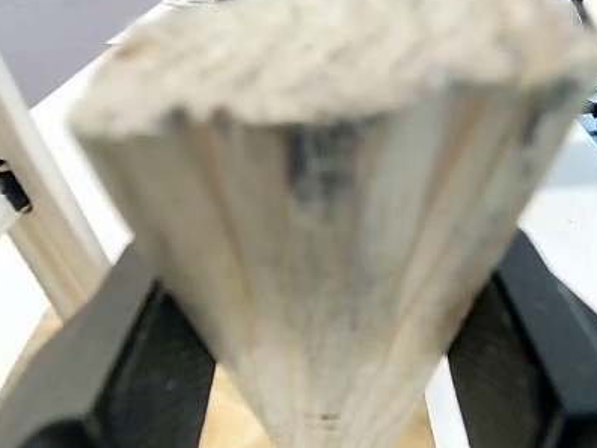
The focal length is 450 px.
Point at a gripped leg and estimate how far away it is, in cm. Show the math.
Position in the image: (326, 186)
Opposite edges: (179, 303), (582, 24)
Apparent span = √((582 - 179)² + (303 - 24)²) = 490 px
Actual span ≈ 5.9 cm
Distance from the camera = focal length × actual span / apparent span = 450 × 5.9 / 490 = 5.4 cm
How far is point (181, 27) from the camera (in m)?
0.056
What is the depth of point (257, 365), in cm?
7.5
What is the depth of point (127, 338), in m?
0.057
